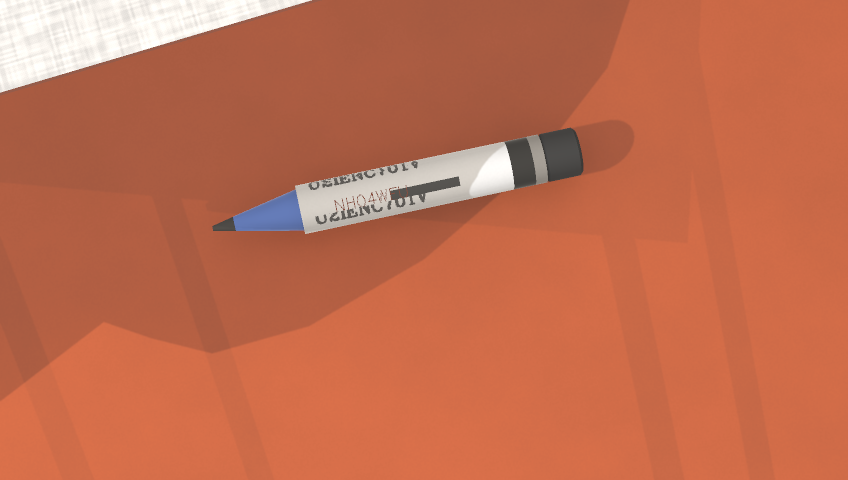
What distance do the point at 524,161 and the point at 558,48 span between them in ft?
0.173

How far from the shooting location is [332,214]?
642 millimetres

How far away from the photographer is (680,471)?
0.632m

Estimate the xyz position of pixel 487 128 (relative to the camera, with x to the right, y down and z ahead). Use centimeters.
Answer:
(2.2, -3.9, 66.6)

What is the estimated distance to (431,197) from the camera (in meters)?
0.645

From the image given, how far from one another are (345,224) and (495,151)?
0.188 ft

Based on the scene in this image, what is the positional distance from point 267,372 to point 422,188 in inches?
3.23

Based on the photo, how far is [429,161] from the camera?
646 millimetres

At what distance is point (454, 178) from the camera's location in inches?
25.32

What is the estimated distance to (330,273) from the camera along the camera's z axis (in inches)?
25.63

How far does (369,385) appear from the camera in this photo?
2.101 feet

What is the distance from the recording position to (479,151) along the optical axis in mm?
647

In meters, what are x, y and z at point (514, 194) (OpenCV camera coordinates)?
(0.032, -0.016, 0.659)

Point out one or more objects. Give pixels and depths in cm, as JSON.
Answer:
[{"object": "marker", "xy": [417, 185], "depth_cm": 64.2}]

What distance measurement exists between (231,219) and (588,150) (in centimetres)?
12.8
